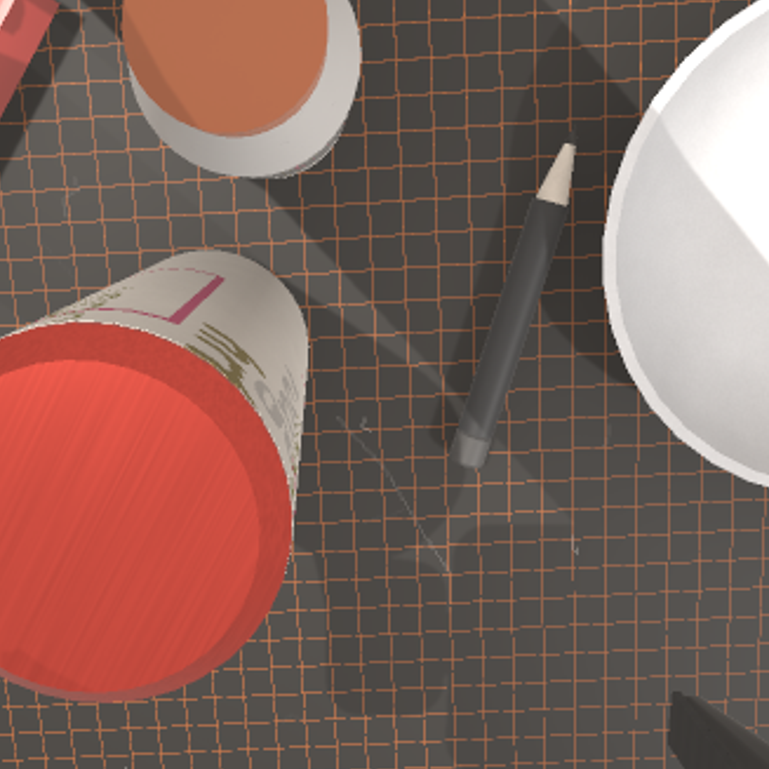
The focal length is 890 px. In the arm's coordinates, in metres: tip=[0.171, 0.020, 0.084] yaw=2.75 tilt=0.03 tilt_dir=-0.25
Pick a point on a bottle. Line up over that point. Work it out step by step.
Bottle: pixel (241, 48)
Where the gripper would land: (312, 399)
Error right in the image ≈ -0.010 m
Error up in the image ≈ 0.078 m
Image right, in the arm's axes = (cos(yaw), sin(yaw)) = (cos(2.75), sin(2.75)) = (-0.924, 0.382)
Image up, in the arm's axes = (-sin(yaw), cos(yaw)) = (-0.382, -0.924)
Move = error right * image right + error up * image up = -0.010 * (-0.924, 0.382) + 0.078 * (-0.382, -0.924) = (-0.021, -0.076) m
New position = tip + move = (0.171, 0.020) + (-0.021, -0.076) = (0.150, -0.056) m
Length of the move = sqrt((-0.021)^2 + (-0.076)^2) = 0.079 m
Lined up already (within 0.02 m)? 0.079 >= 0.02, so no
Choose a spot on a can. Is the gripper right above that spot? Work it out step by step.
Can: pixel (114, 483)
Where the gripper would land: (312, 399)
Error right in the image ≈ -0.024 m
Error up in the image ≈ 0.021 m, ignoring height (the point only appears below the landing spot because of the viewpoint)
Image right, in the arm's axes = (cos(yaw), sin(yaw)) = (cos(2.75), sin(2.75)) = (-0.924, 0.382)
Image up, in the arm's axes = (-sin(yaw), cos(yaw)) = (-0.382, -0.924)
Move = error right * image right + error up * image up = -0.024 * (-0.924, 0.382) + 0.021 * (-0.382, -0.924) = (0.014, -0.029) m
New position = tip + move = (0.171, 0.020) + (0.014, -0.029) = (0.185, -0.009) m
Length of the move = sqrt(0.014^2 + (-0.029)^2) = 0.032 m
Lined up (within 0.02 m)? 0.032 >= 0.02, so no
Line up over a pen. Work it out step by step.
Pen: pixel (513, 311)
Where the gripper would land: (312, 399)
Error right in the image ≈ 0.052 m
Error up in the image ≈ 0.026 m
Image right, in the arm's axes = (cos(yaw), sin(yaw)) = (cos(2.75), sin(2.75)) = (-0.924, 0.382)
Image up, in the arm's axes = (-sin(yaw), cos(yaw)) = (-0.382, -0.924)
Move = error right * image right + error up * image up = 0.052 * (-0.924, 0.382) + 0.026 * (-0.382, -0.924) = (-0.058, -0.004) m
New position = tip + move = (0.171, 0.020) + (-0.058, -0.004) = (0.113, 0.016) m
Length of the move = sqrt((-0.058)^2 + (-0.004)^2) = 0.058 m
Lined up already (within 0.02 m)? 0.058 >= 0.02, so no
